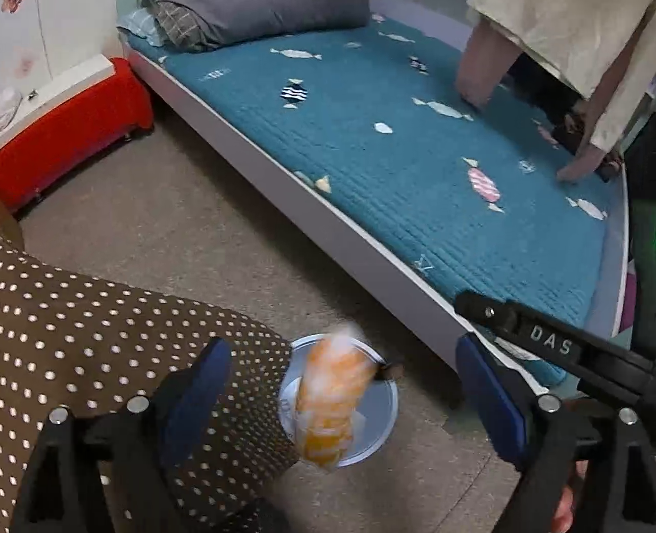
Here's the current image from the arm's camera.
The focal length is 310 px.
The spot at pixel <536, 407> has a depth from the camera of 66 mm.
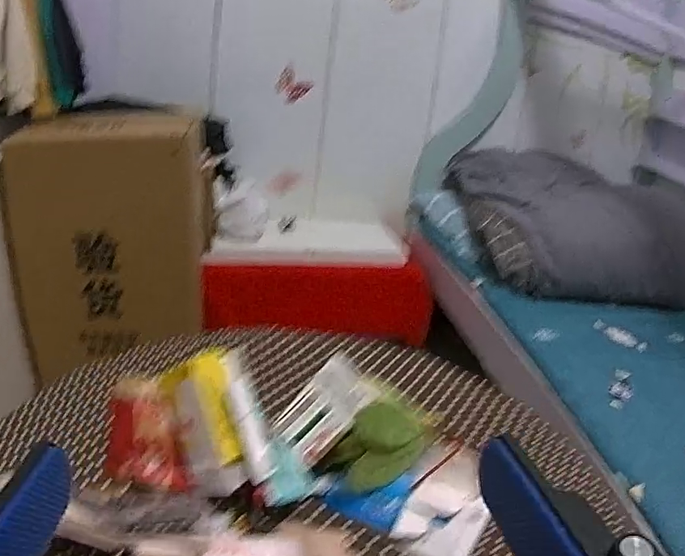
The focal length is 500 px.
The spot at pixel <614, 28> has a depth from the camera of 1706 mm.
